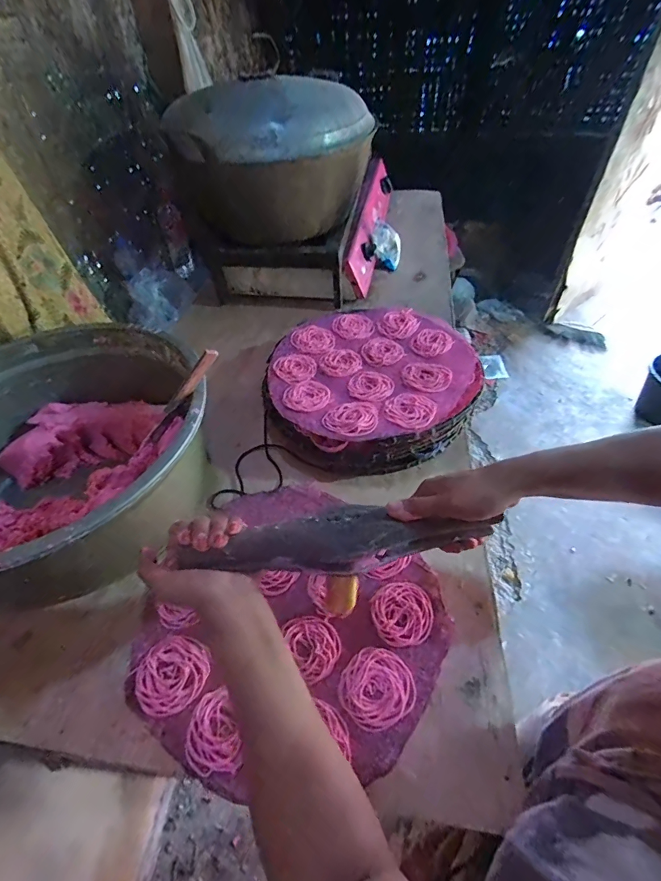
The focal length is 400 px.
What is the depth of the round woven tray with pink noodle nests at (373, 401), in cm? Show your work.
Edges: (262, 385), (484, 385)
True size ≈ 38.8 cm
Apparent size = 484 - 262 = 222 px
Depth = focal length · true size / apparent size = 400 · 38.8 / 222 = 69.9 cm
